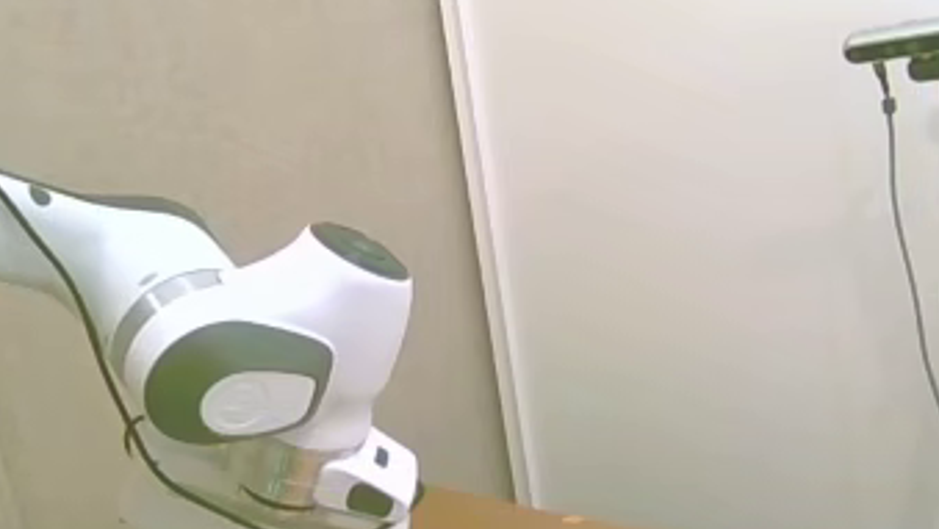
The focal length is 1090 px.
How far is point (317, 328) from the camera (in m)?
0.646
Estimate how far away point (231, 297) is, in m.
0.618
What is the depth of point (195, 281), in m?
0.624
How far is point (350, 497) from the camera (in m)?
0.723
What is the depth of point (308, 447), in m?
0.695
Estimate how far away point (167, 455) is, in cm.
72.3
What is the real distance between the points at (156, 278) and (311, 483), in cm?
16.7
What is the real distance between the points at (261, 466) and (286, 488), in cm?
2.2
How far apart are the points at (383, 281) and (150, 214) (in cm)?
15.4
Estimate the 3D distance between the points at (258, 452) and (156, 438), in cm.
8.4
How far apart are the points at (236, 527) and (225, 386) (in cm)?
17.8
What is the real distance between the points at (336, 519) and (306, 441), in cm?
7.2
